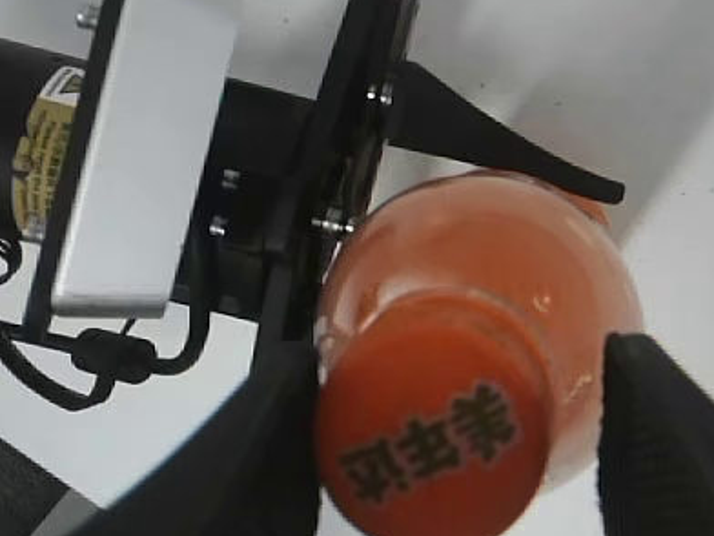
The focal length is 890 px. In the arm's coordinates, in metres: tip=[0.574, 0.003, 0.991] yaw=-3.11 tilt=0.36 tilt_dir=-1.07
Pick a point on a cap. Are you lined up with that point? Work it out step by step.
Cap: pixel (430, 445)
Going straight down, the gripper lands at: (462, 407)
Offset right in the image ~ -0.002 m
Offset up in the image ~ 0.001 m
Image right, in the arm's axes = (cos(yaw), sin(yaw)) = (cos(-3.11), sin(-3.11)) = (-1.000, -0.032)
Image up, in the arm's axes = (-sin(yaw), cos(yaw)) = (0.032, -1.000)
Move = offset right * image right + offset up * image up = -0.002 * (-1.000, -0.032) + 0.001 * (0.032, -1.000) = (0.002, -0.001) m
Target = tip + move = (0.574, 0.003) + (0.002, -0.001) = (0.576, 0.002) m
Length of the move = sqrt(0.002**2 + (-0.001)**2) = 0.002 m
Lined up (within 0.02 m)? 0.002 < 0.02, so yes
